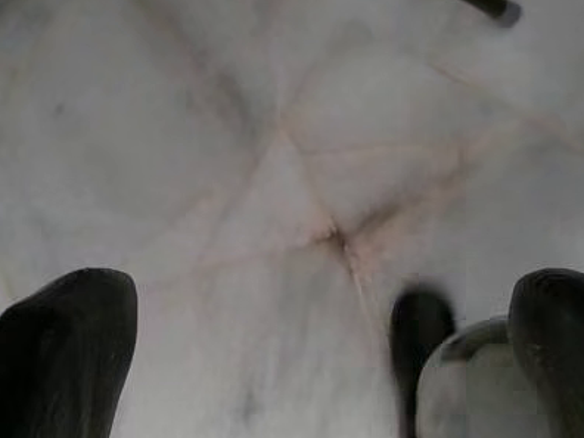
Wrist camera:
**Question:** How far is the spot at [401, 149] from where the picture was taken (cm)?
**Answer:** 68cm, roughly.

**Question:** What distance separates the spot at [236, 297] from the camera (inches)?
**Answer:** 27in from the camera.

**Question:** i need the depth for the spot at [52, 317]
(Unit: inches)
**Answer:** Maybe 3in.

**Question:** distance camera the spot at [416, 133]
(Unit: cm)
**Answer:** The camera is 68cm from the spot at [416, 133].

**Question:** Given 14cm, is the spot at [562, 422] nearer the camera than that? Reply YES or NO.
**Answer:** YES

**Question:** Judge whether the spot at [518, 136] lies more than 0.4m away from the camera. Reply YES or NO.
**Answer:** YES

